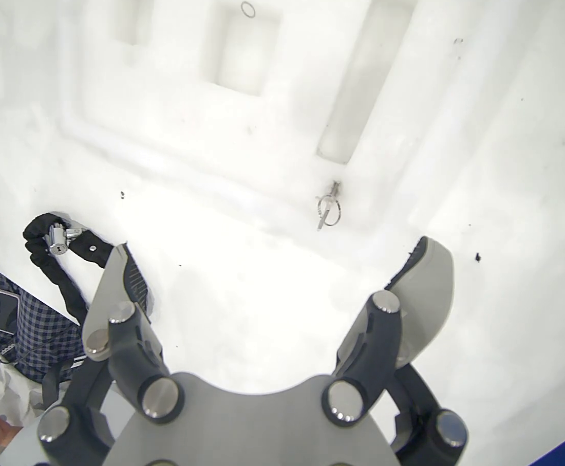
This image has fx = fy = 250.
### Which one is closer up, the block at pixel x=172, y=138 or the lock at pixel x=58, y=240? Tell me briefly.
The block.

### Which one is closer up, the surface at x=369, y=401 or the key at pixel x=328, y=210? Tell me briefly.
The surface at x=369, y=401.

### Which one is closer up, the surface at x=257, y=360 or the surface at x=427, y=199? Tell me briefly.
The surface at x=427, y=199.

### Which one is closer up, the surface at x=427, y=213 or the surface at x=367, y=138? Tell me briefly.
The surface at x=367, y=138.

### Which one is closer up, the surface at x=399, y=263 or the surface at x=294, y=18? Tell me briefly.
The surface at x=294, y=18.

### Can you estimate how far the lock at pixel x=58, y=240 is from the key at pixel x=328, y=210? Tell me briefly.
I get 329mm.

